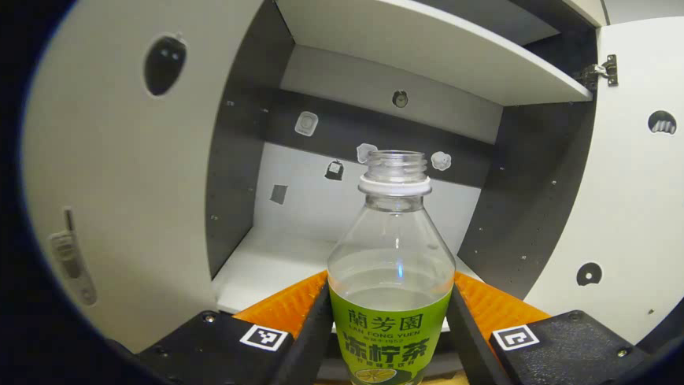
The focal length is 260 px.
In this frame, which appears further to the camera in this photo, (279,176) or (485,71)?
(279,176)

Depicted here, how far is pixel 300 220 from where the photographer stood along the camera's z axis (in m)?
0.49

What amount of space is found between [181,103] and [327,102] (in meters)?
0.33

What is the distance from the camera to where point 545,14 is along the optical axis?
0.21 meters

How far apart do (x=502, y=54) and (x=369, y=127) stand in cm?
27.5

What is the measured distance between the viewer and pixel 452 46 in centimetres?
25.8

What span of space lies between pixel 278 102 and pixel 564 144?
503mm

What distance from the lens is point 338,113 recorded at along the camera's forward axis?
43.7 centimetres

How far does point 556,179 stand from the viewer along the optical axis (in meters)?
0.29

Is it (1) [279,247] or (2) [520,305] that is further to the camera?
(1) [279,247]

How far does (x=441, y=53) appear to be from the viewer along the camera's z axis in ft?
0.97

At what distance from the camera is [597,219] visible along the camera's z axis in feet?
0.63

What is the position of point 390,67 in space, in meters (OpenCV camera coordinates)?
(0.085, -0.269, 0.417)

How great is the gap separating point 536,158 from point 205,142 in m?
0.48

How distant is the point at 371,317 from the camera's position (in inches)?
4.07

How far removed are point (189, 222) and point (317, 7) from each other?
1.033 feet

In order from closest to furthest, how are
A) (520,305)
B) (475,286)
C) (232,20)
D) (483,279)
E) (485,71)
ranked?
(520,305)
(475,286)
(232,20)
(485,71)
(483,279)

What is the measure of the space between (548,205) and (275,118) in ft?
1.63

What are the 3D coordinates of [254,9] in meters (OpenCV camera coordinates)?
(-0.093, -0.182, 0.162)

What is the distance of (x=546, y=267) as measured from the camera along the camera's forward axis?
0.26 metres

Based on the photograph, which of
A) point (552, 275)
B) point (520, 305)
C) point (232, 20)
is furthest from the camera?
point (552, 275)

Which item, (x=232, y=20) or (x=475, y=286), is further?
(x=232, y=20)

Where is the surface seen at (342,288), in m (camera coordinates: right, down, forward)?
(-0.002, 0.052, 0.112)
